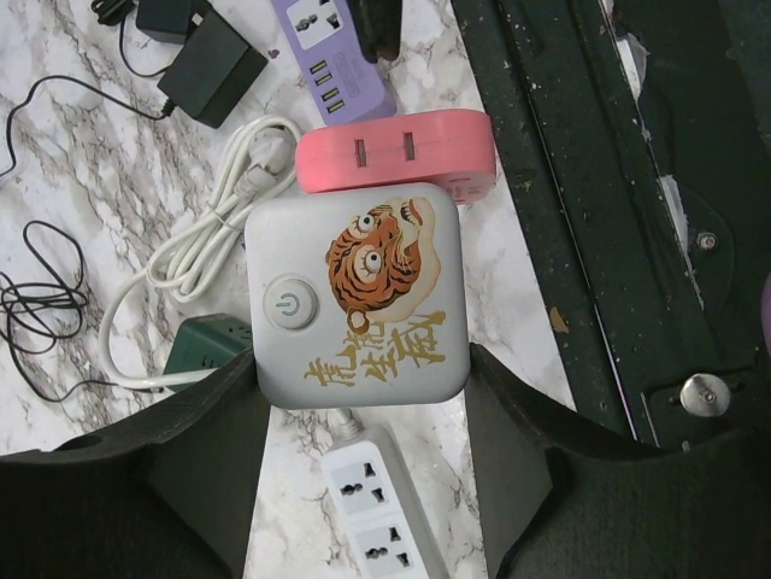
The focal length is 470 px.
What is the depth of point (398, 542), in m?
0.337
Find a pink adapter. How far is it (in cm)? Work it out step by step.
Location: (440, 147)
Edges: (296, 156), (494, 156)
Size in the image = 494 - 296 = 198 px
True size ≈ 5.4 cm
Distance = focal length · true size / size in the image = 470 · 5.4 / 198 = 12.8 cm
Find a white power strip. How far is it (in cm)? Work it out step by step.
Location: (374, 493)
Edges: (344, 527), (417, 498)
Size in the image = √((417 - 344)² + (527 - 498)²) = 79 px
True size ≈ 5.7 cm
Distance = focal length · true size / size in the image = 470 · 5.7 / 79 = 33.9 cm
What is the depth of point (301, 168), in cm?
12.9
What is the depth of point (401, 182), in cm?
12.6
